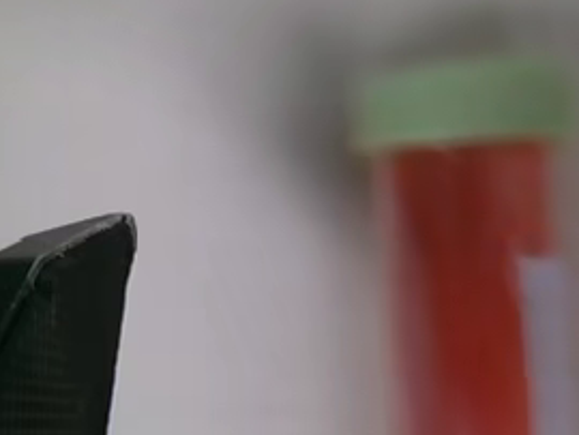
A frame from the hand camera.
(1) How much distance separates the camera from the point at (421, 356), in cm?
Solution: 12.9 cm
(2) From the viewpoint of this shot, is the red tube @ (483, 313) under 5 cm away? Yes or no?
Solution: No
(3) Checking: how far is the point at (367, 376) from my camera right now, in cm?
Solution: 14.4 cm
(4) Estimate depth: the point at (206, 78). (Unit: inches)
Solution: 5.9 in
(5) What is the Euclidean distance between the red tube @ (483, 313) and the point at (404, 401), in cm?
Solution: 2.0 cm
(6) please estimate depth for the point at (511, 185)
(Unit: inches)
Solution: 4.9 in
